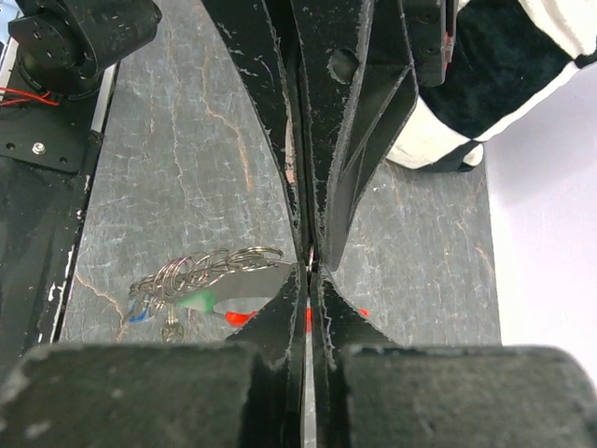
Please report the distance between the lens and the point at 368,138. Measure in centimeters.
15.4 centimeters
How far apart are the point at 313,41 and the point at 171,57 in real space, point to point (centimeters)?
42.7 centimeters
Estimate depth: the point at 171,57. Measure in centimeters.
47.4 centimeters
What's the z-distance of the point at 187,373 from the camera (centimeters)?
3.2 centimeters
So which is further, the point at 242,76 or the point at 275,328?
the point at 242,76
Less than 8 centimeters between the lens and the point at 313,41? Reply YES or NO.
NO
